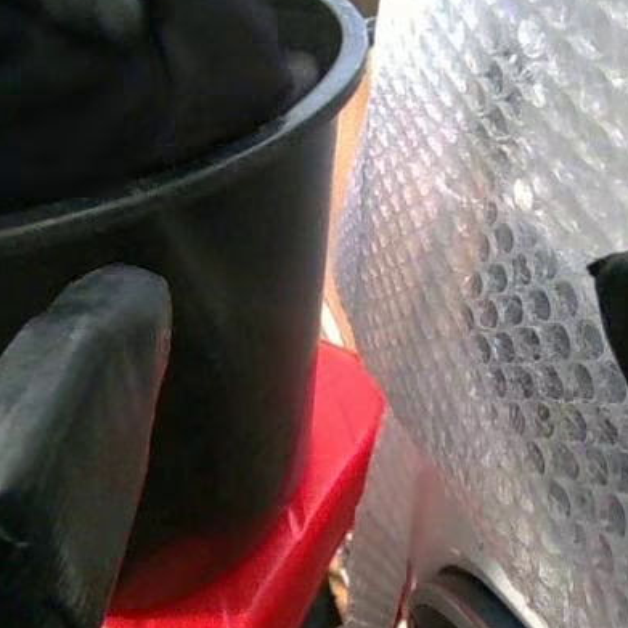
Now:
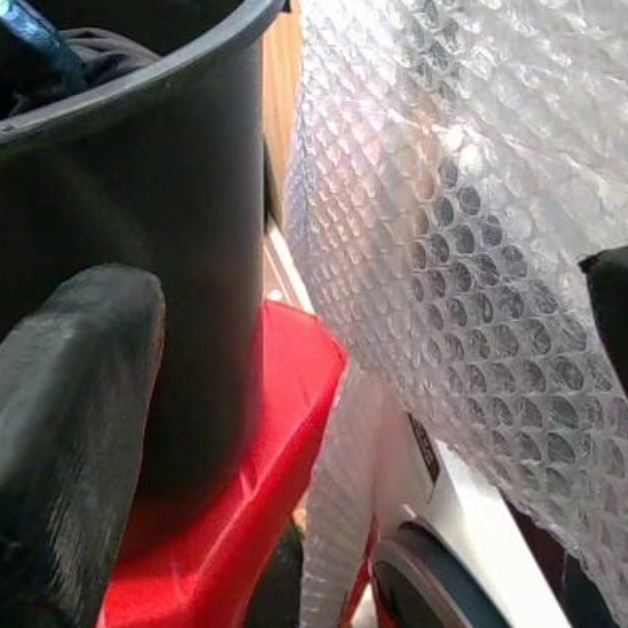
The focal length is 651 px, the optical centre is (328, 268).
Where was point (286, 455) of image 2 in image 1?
[332, 495]
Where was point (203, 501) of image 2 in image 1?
[252, 540]
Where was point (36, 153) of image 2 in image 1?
[142, 219]
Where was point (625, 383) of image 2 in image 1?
on the gripper
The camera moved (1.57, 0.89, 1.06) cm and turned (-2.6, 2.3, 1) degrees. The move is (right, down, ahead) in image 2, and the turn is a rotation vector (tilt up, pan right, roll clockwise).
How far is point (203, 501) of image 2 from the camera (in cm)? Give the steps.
Match in image 1: (252, 540)
Lens distortion: small
With the camera's turn undone = (252, 540) rotated by (2.6, -2.3, -1) degrees = (231, 509)
Parallax in x = 231 - 203 = 28 px
Pixels from centre = 231 - 328 = -97 px
Depth = (focal length * move right - pixels from centre * move ahead) / parallax = (651 * 1.57 - (-97) * 1.06) / 28 = (1022.07 - (-102.82)) / 28 = 1124.89 / 28 = 40.2 cm
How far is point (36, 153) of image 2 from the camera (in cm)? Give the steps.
Match in image 1: (142, 219)
Lens distortion: small
With the camera's turn undone = (142, 219) rotated by (2.6, -2.3, -1) degrees = (111, 192)
Parallax in x = 111 - 36 = 75 px
Pixels from centre = 111 - 328 = -217 px
Depth = (focal length * move right - pixels from centre * move ahead) / parallax = (651 * 1.57 - (-217) * 1.06) / 75 = (1022.07 - (-230.02)) / 75 = 1252.09 / 75 = 16.7 cm
